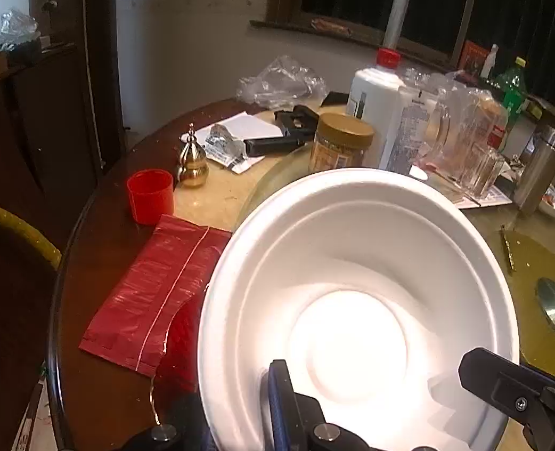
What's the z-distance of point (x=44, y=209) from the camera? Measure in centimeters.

96.0

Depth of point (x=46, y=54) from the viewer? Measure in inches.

32.3

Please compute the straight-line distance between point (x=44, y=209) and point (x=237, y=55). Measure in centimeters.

109.3

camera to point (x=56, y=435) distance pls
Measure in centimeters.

16.6

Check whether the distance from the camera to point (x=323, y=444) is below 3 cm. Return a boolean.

False

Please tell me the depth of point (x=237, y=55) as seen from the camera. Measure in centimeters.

143.0

